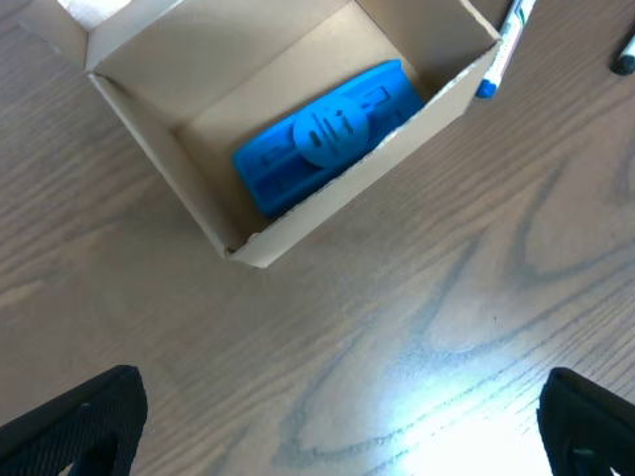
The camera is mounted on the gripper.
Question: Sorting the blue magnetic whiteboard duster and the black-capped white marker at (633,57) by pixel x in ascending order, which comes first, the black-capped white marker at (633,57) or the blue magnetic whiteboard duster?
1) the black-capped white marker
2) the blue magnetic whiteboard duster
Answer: 2) the blue magnetic whiteboard duster

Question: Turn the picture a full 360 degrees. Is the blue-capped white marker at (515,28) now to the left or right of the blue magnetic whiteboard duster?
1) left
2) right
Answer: 2) right

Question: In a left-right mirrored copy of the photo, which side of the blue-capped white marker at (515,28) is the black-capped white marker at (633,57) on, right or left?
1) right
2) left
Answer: 2) left

